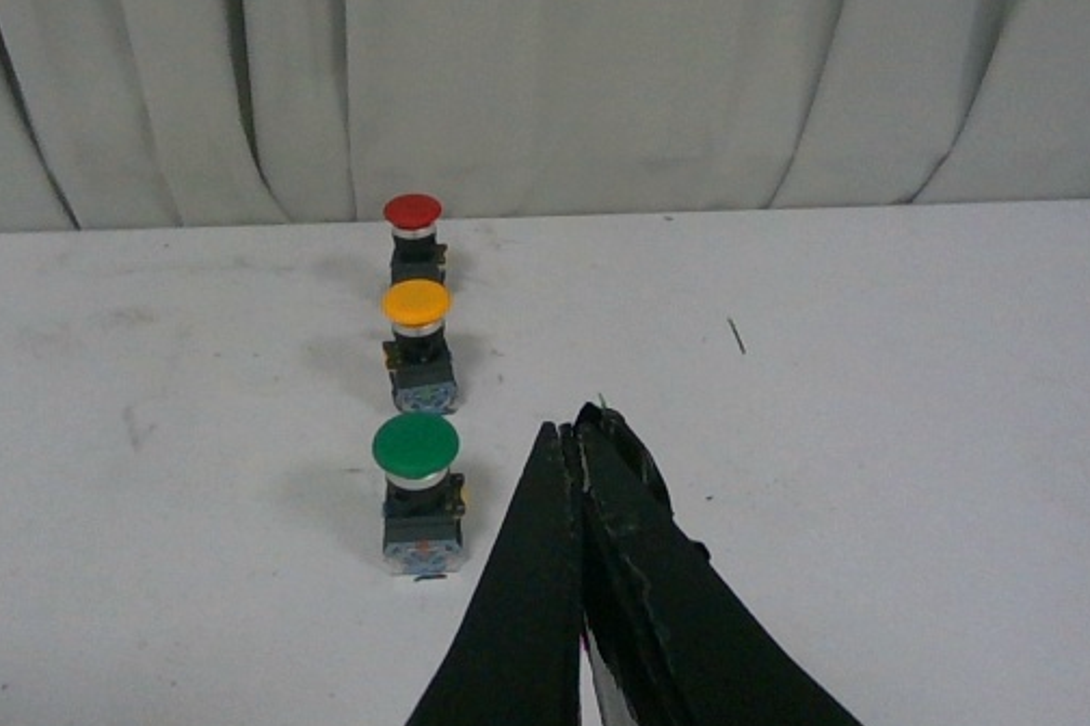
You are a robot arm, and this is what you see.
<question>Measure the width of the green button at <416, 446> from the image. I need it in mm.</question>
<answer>37 millimeters</answer>
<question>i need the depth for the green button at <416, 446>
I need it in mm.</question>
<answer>373 millimeters</answer>
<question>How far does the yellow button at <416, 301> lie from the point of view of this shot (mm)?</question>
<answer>469 millimeters</answer>
